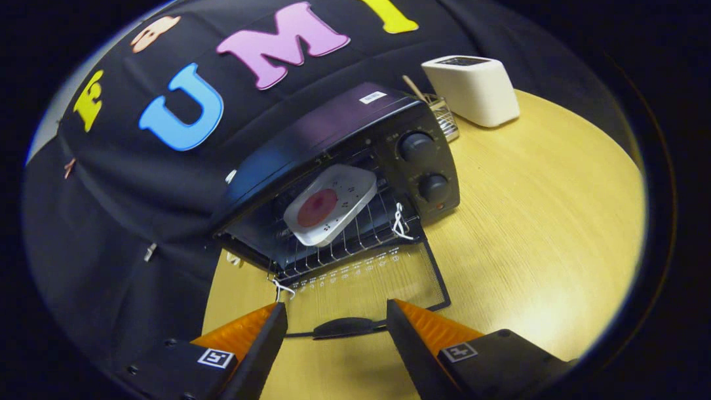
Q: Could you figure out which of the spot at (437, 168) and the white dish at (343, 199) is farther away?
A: The white dish at (343, 199)
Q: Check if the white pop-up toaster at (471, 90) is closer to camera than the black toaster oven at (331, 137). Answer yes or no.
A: No
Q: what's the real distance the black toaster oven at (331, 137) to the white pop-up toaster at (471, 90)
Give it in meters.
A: 0.337 meters
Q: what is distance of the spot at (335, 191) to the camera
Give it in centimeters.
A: 34.2 centimeters
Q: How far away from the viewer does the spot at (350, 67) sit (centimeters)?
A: 60.5 centimeters
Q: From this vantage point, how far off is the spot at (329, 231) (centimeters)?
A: 28.6 centimeters
